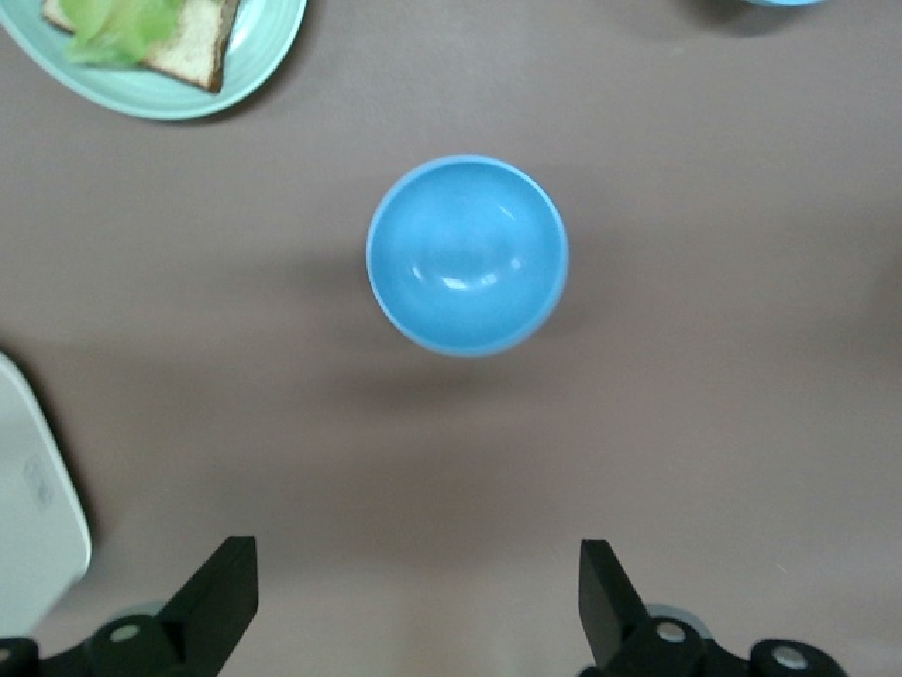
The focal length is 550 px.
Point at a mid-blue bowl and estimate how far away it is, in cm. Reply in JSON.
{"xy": [465, 253], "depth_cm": 40.2}
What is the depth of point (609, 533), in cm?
51.4
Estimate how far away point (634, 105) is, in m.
0.391
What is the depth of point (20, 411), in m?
0.413
